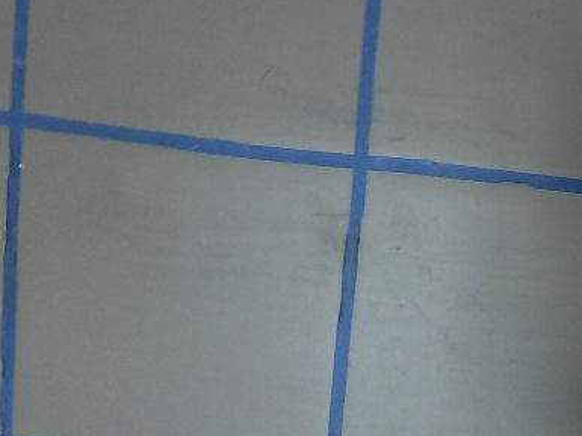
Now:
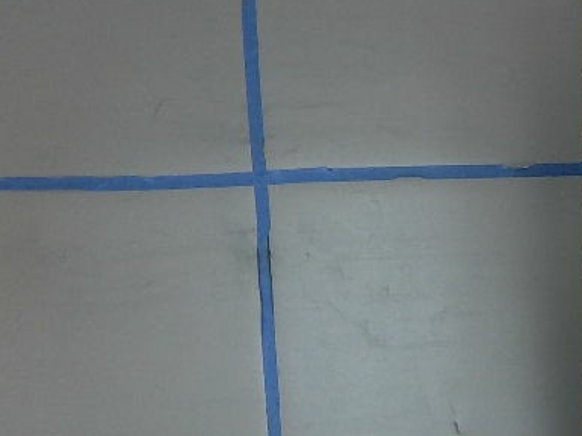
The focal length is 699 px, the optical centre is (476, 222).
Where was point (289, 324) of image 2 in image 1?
[367, 319]
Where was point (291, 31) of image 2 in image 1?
[417, 13]
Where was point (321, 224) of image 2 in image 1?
[416, 219]
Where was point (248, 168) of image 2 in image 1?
[350, 150]
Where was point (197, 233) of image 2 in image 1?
[286, 211]
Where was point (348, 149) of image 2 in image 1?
[457, 145]
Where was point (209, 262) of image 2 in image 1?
[294, 242]
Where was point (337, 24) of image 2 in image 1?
[466, 14]
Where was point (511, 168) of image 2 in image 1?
out of view
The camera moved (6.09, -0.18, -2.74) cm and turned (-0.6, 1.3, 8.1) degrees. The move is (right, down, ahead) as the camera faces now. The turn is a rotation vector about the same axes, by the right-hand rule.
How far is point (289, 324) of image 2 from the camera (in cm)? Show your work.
In image 1: (367, 319)
Lens distortion: small
Corrected for the turn = (367, 319) rotated by (0.6, -1.3, -8.1) degrees = (365, 327)
Disparity in x = 365 − 289 = 76 px
Pixels from centre = 365 − 476 = -111 px
Depth = (focal length × move right − pixels from centre × move ahead) / disparity = (699 × 6.09 − (-111) × (-2.74)) / 76 = (4256.91 − 304.14) / 76 = 3952.77 / 76 = 52.0 cm
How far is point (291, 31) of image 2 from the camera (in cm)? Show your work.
In image 1: (417, 13)
Lens distortion: small
Corrected for the turn = (417, 13) rotated by (0.6, -1.3, -8.1) degrees = (371, 16)
Disparity in x = 371 − 291 = 80 px
Pixels from centre = 371 − 476 = -105 px
Depth = (focal length × move right − pixels from centre × move ahead) / disparity = (699 × 6.09 − (-105) × (-2.74)) / 80 = (4256.91 − 287.7) / 80 = 3969.21 / 80 = 49.6 cm
